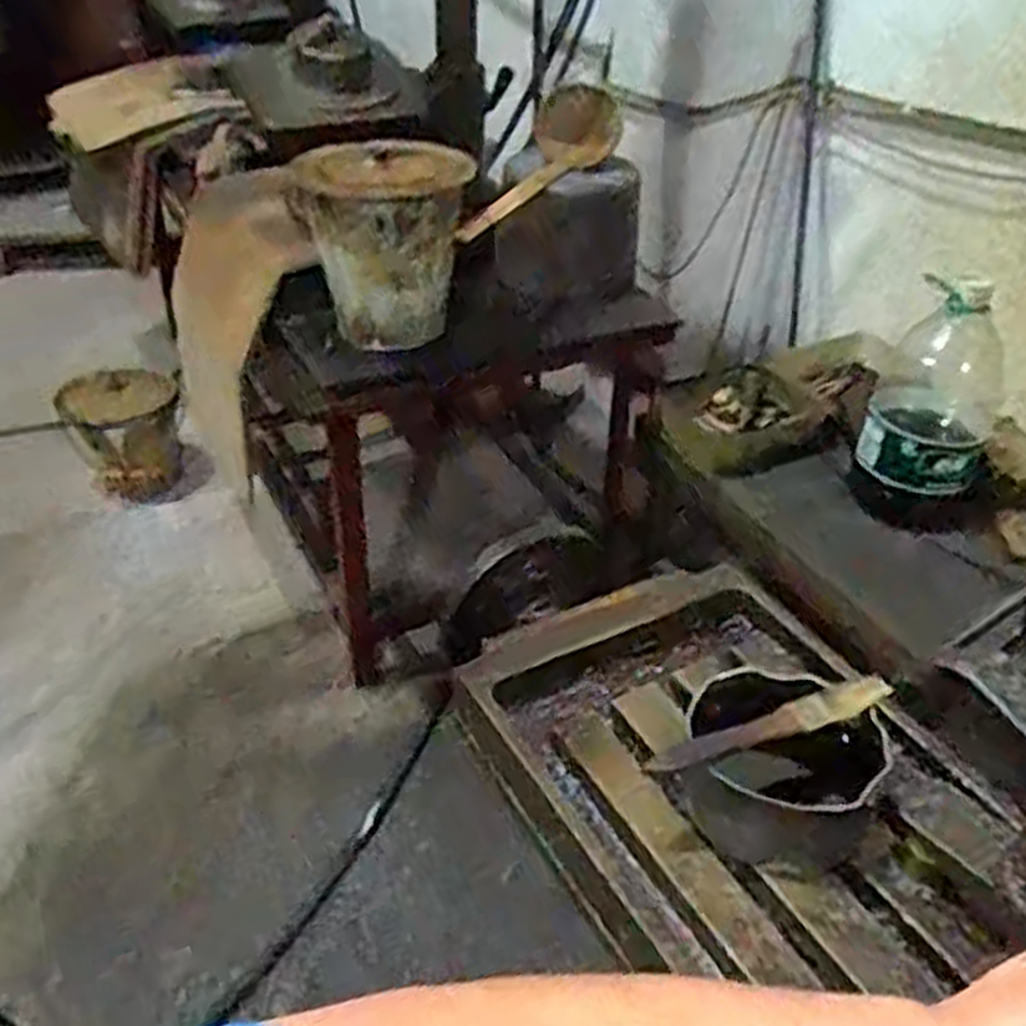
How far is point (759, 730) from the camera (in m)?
0.54
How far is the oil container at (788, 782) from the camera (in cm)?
56.0
